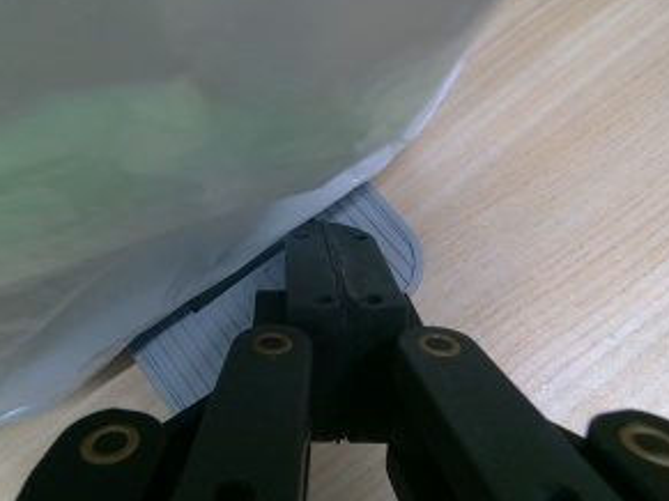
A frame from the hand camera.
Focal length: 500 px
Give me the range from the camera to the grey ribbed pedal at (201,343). About 4.3 in from the camera.
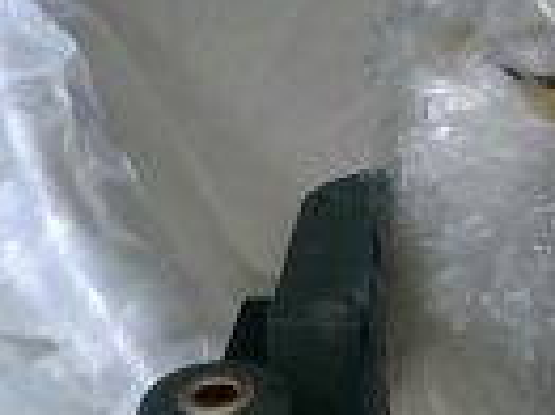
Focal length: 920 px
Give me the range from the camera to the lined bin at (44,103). About 6.8 in from the camera.
